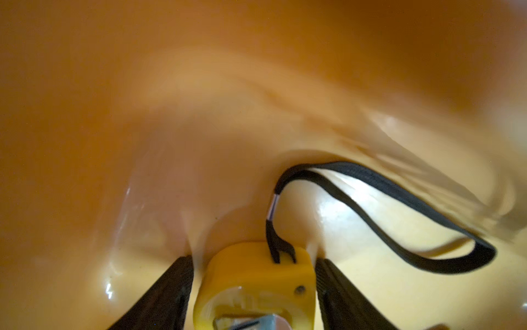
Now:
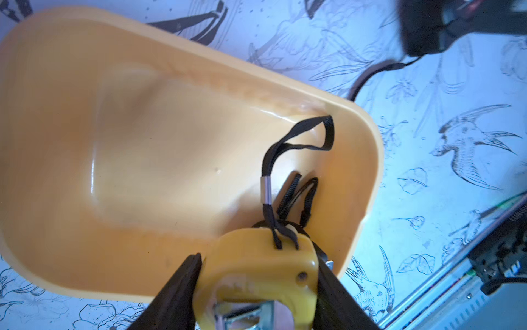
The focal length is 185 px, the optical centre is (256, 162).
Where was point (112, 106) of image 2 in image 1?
[153, 147]
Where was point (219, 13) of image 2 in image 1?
out of view
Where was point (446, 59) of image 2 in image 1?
out of view
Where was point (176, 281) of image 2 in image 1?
on the gripper
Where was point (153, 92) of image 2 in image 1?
[239, 139]
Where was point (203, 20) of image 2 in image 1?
out of view
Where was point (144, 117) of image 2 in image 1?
[210, 179]
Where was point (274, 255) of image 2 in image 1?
moved
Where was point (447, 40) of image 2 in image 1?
out of view
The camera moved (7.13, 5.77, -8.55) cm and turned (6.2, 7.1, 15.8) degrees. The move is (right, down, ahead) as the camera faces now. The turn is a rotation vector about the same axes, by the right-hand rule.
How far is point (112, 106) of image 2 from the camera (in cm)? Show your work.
Same point in image 1: (153, 147)
Lens distortion: small
Corrected for the turn = (153, 147) rotated by (-6.2, -7.1, -15.8) degrees = (123, 201)
Parallax in y = 201 - 106 = 95 px
Pixels from centre = 201 - 162 = 39 px
Depth = (focal length * move down - pixels from centre * move ahead) / parallax = (185 * 5.77 - 39 * (-8.55)) / 95 = (1067.45 - (-333.45)) / 95 = 1400.9 / 95 = 14.7 cm
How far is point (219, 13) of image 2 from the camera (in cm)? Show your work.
Same point in image 1: out of view, so can't triangulate
Estimated depth: about 15.4 cm
